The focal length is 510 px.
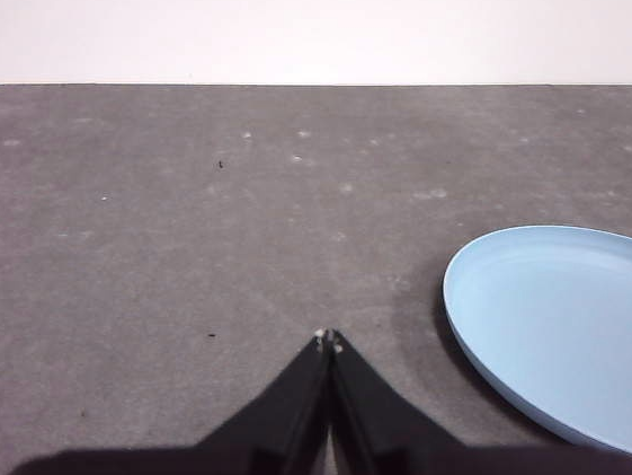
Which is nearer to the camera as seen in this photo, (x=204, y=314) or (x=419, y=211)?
(x=204, y=314)

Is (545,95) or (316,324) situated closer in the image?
(316,324)

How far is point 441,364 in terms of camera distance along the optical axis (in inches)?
11.47

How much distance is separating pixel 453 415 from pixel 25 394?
8.62 inches

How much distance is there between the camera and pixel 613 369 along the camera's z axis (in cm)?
28.6

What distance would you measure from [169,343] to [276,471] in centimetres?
24.6

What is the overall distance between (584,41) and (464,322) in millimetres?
685

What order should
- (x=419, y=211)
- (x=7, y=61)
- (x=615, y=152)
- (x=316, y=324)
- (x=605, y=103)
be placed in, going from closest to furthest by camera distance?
(x=316, y=324) < (x=419, y=211) < (x=615, y=152) < (x=7, y=61) < (x=605, y=103)

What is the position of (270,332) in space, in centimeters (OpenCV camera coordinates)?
(-2.7, 5.8, 31.0)

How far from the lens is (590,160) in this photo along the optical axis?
0.563 metres

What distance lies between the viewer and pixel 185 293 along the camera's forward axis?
33.8 cm

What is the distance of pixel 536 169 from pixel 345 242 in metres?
0.261

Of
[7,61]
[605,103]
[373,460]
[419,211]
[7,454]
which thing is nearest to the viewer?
[373,460]

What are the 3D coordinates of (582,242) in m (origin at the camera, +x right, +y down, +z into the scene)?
(0.197, 0.003, 0.374)

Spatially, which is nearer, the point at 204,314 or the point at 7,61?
the point at 204,314

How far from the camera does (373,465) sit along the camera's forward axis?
72mm

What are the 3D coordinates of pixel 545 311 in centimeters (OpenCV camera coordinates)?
(14.8, 4.8, 32.6)

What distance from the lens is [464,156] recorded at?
1.846 feet

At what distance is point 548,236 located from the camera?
1.232 feet

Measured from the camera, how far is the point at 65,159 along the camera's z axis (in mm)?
512

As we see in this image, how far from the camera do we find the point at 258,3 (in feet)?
2.318

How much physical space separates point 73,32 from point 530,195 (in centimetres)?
61.0

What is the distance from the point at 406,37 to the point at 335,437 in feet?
2.424
